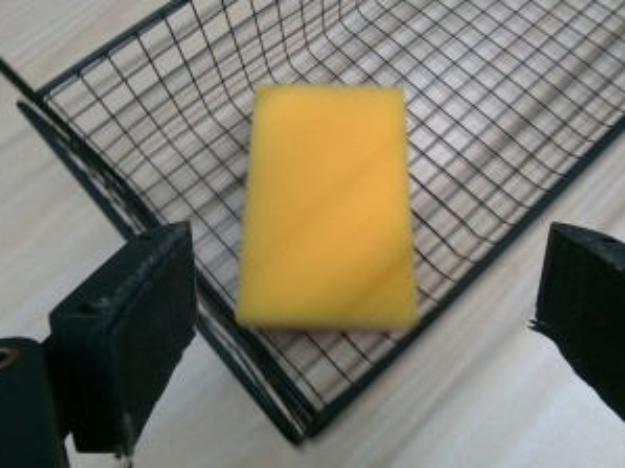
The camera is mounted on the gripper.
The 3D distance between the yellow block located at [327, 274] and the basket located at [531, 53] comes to 17.3 cm.
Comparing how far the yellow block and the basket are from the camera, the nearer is the yellow block.
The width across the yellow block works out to 6.7 cm.
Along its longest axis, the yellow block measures 10.7 cm.
